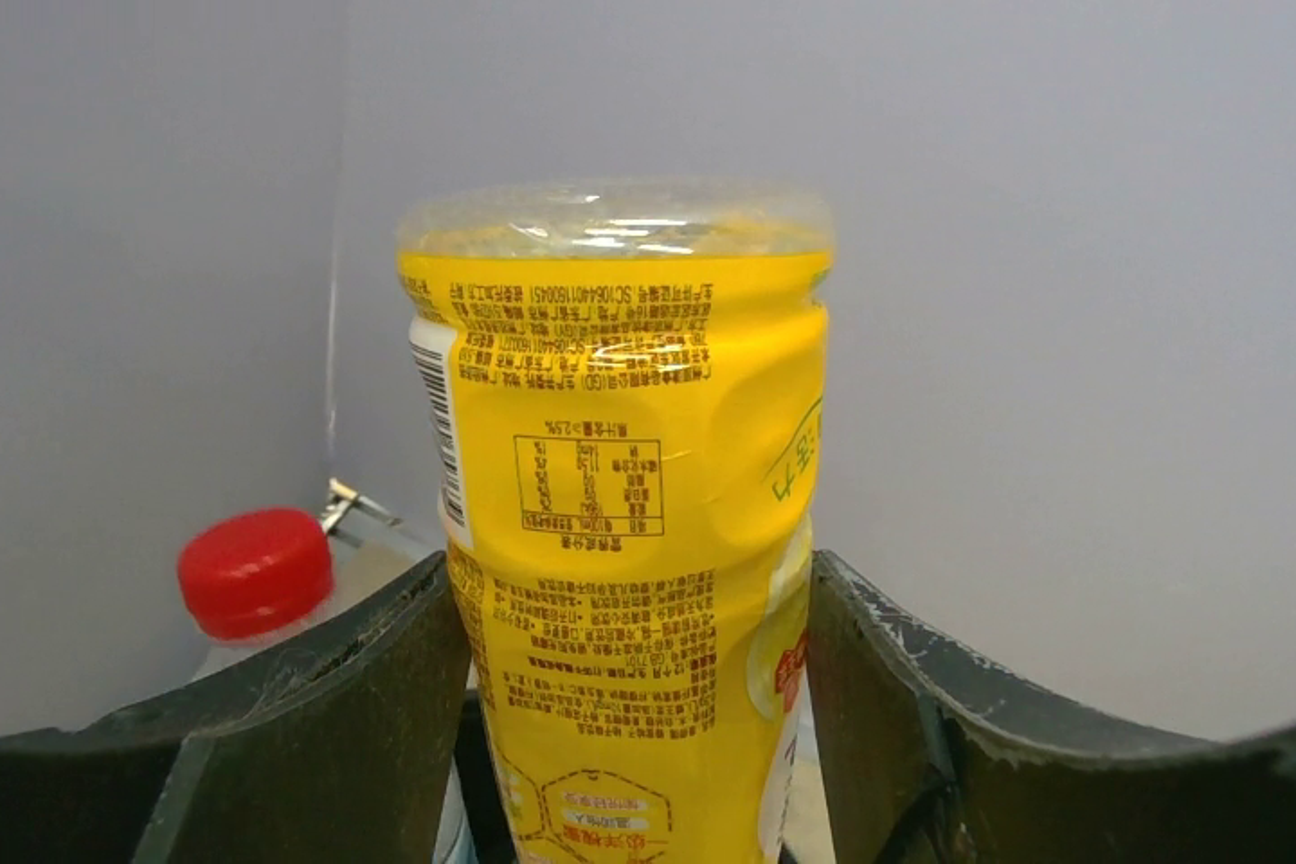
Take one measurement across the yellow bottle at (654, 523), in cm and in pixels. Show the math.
Physical size ≈ 5.4 cm
Opposite edges: (445, 523), (810, 523)
Apparent size = 810 - 445 = 365 px
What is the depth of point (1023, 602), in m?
0.443
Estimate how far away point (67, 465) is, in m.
0.315
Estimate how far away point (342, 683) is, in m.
0.085
